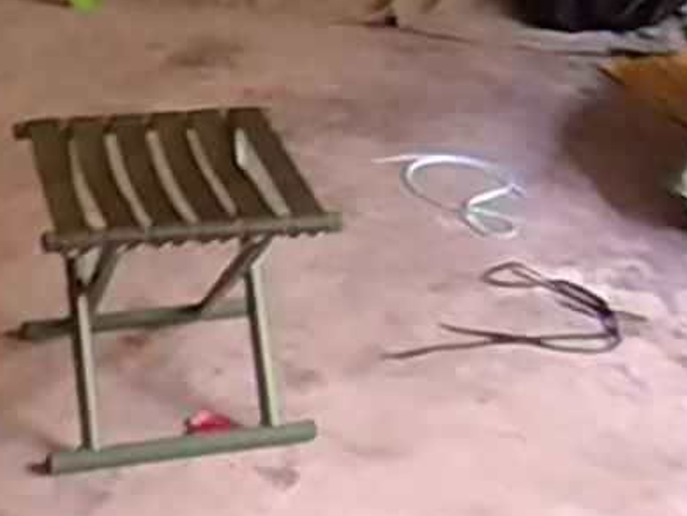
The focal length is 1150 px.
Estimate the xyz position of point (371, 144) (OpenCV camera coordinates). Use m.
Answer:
(0.046, -0.208, 2.095)

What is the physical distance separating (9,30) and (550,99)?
111.7 cm

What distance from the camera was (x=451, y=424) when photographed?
142.6cm

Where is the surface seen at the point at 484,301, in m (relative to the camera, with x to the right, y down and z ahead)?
(0.195, 0.059, 1.679)

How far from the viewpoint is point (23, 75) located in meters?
2.104

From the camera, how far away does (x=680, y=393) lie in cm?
157.5

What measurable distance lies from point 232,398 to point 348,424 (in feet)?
0.528

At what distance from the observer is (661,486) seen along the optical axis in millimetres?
1401

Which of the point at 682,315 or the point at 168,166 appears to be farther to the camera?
the point at 682,315

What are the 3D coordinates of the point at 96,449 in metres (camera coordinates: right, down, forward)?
(-0.279, 0.214, 1.282)

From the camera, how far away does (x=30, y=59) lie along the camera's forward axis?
7.122 ft

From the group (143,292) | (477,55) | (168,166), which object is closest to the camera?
(168,166)

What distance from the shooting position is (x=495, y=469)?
4.513 feet

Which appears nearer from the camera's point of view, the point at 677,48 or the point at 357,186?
the point at 357,186

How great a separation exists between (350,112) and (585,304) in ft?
2.251

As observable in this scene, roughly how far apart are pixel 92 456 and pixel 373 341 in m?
0.439

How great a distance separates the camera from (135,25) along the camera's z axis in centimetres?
237.2

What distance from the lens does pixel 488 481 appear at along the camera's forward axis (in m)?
1.354

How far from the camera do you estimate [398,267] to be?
172.8 cm

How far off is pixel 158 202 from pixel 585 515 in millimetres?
587

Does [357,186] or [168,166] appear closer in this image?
[168,166]

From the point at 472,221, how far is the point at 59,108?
745mm

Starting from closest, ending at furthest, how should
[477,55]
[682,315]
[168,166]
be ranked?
[168,166] < [682,315] < [477,55]
